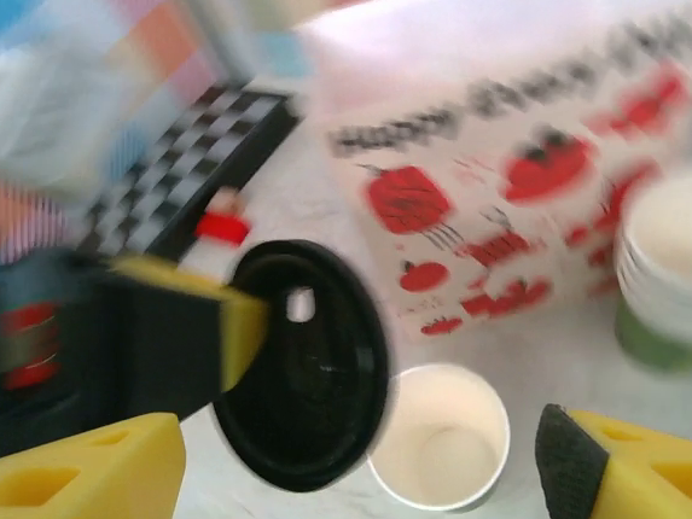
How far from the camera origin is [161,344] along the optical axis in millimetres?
152

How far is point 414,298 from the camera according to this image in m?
0.378

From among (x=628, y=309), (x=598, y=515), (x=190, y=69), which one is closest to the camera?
(x=598, y=515)

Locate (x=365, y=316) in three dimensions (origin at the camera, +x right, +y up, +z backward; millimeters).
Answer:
(6, -19, -154)

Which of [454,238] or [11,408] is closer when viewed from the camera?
[11,408]

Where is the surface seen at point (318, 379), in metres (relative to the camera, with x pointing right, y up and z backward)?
(-0.011, -0.047, -0.186)

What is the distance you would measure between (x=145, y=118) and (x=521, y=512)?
2.397 ft

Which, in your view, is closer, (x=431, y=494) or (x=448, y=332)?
(x=431, y=494)

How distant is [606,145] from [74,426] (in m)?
0.288

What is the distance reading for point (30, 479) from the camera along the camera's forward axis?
0.072 m

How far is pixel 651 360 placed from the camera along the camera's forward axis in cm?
33.6

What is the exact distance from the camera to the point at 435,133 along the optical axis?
0.250 m

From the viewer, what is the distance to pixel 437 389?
1.121 ft

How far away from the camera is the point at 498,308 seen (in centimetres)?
39.9

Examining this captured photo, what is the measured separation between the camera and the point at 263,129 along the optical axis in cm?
66.7

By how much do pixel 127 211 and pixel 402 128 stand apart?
51.2 centimetres

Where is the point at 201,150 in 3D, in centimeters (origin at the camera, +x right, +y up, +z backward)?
(-20.5, 15.5, -67.4)

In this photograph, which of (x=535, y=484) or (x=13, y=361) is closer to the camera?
(x=13, y=361)

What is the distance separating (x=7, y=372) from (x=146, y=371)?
36mm

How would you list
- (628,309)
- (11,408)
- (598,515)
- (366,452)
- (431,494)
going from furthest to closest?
(431,494) > (628,309) > (366,452) > (11,408) > (598,515)

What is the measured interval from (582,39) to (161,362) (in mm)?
229

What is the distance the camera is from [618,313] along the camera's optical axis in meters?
0.349

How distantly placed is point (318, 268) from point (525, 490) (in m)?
0.287
